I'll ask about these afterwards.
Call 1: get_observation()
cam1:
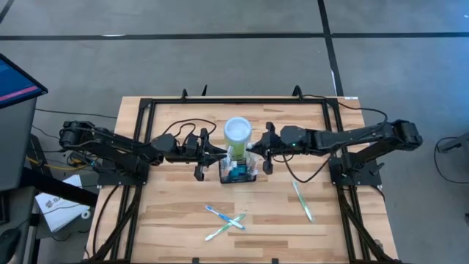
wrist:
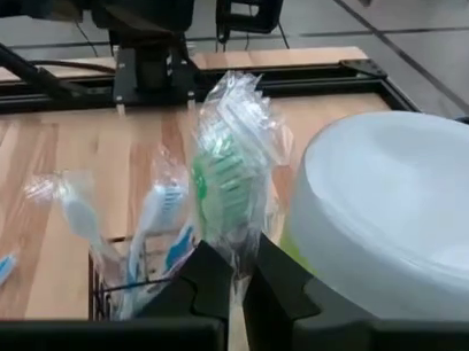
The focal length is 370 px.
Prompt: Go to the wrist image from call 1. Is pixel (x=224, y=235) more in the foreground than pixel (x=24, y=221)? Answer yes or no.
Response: Yes.

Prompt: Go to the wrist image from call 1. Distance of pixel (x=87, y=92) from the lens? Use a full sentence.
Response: Pixel (x=87, y=92) has a depth from the camera of 54.7 cm.

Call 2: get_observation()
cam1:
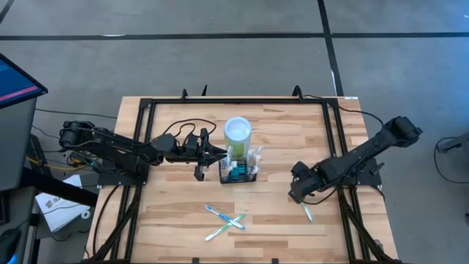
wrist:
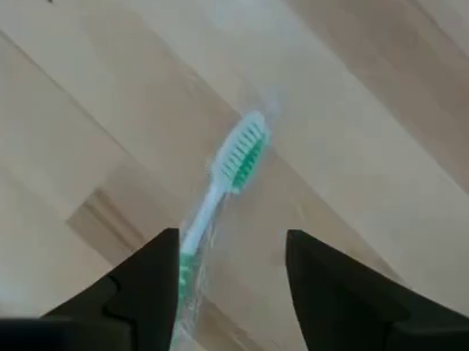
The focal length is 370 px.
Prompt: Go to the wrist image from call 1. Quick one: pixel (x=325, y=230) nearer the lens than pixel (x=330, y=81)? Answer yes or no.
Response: Yes.

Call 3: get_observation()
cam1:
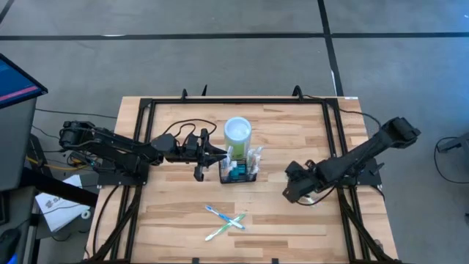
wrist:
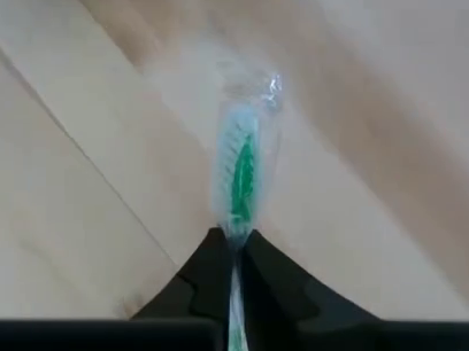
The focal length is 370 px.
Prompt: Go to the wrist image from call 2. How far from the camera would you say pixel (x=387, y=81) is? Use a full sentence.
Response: Relative to the camera, pixel (x=387, y=81) sits at a depth of 15.4 cm.

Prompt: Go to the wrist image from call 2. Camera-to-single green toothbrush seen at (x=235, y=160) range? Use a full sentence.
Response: The camera depth at the single green toothbrush seen at (x=235, y=160) is 15.5 cm.

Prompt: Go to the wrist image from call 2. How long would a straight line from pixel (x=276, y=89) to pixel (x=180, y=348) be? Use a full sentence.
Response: The distance from pixel (x=276, y=89) to pixel (x=180, y=348) is 12.4 cm.

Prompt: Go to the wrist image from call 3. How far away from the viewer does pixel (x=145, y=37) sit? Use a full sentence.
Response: Pixel (x=145, y=37) has a depth from the camera of 16.9 cm.

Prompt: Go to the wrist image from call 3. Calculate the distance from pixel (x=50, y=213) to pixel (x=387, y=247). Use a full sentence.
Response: The straight-line distance between pixel (x=50, y=213) and pixel (x=387, y=247) is 15.2 cm.

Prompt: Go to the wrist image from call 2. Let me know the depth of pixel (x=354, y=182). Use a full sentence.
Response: The distance between the lens and pixel (x=354, y=182) is 16.0 cm.

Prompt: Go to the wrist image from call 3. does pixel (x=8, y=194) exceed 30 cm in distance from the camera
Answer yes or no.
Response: No.

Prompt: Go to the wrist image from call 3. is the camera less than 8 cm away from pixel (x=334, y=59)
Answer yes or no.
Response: No.

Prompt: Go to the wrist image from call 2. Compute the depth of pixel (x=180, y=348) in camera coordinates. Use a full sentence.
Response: The camera sees pixel (x=180, y=348) at a depth of 17.0 cm.

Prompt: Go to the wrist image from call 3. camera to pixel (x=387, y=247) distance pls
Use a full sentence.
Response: The camera sees pixel (x=387, y=247) at a depth of 16.9 cm.

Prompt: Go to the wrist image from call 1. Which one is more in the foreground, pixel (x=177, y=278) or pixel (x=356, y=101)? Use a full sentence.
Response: The nearer to the camera, of pixel (x=177, y=278) and pixel (x=356, y=101), is pixel (x=177, y=278).

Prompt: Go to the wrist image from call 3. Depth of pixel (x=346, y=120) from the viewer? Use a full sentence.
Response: Pixel (x=346, y=120) has a depth from the camera of 17.1 cm.

